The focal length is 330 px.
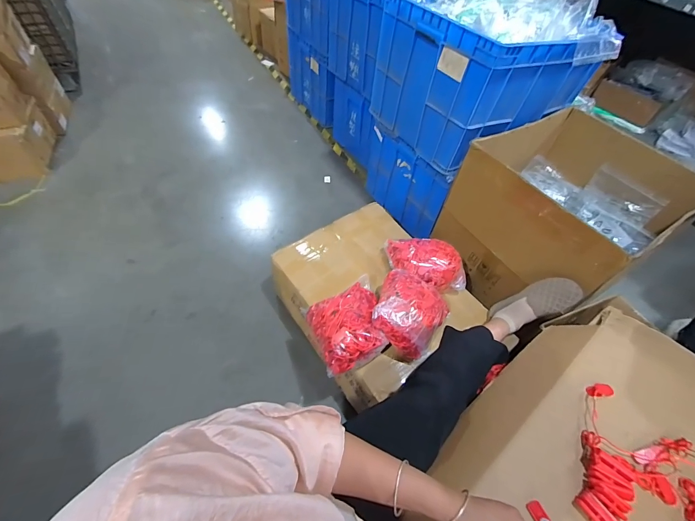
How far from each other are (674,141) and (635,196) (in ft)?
3.372

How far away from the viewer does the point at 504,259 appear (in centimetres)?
103.5

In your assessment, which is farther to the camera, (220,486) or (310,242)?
(310,242)

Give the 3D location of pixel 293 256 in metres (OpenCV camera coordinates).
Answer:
(-0.174, -0.013, 1.056)

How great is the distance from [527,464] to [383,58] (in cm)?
123.3

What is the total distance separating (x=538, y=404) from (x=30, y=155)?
6.973ft

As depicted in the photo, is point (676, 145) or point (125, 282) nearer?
point (125, 282)

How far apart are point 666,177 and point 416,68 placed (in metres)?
0.870

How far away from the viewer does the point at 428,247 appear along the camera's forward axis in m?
0.967

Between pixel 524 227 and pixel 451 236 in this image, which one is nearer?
pixel 524 227

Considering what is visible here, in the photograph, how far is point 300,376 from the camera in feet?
3.493

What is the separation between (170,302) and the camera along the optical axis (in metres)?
1.198

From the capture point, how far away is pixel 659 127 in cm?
181.3

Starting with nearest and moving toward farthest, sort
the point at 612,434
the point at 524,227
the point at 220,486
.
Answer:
the point at 220,486, the point at 612,434, the point at 524,227

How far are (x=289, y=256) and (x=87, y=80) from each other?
82.19 inches

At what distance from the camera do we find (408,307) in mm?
794

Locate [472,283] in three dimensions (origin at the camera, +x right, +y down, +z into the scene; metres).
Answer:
(0.463, 0.085, 1.210)

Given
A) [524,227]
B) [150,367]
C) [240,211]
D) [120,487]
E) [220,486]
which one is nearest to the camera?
[120,487]

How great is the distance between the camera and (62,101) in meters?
1.737

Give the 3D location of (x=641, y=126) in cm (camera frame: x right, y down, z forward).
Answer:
(160.2, -73.0, 177.5)

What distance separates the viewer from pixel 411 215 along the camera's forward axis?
4.594 ft

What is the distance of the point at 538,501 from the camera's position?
537mm

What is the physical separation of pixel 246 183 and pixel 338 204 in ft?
1.556
